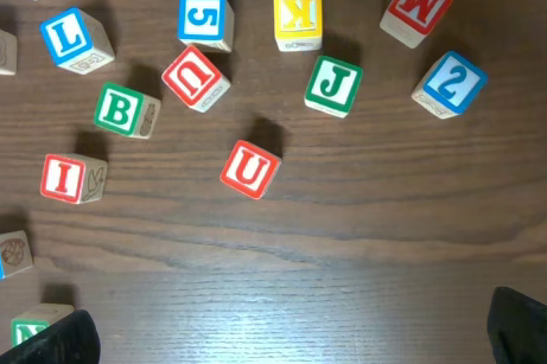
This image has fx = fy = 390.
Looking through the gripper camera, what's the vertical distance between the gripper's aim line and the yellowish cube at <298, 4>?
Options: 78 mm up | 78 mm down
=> 78 mm up
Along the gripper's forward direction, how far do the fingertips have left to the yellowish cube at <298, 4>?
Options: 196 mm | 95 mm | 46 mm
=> 196 mm
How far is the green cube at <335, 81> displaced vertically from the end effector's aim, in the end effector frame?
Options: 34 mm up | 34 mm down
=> 34 mm up
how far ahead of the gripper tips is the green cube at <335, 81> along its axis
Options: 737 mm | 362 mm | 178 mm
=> 178 mm
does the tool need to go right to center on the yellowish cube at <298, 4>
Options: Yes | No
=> Yes
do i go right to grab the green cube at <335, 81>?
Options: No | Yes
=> Yes
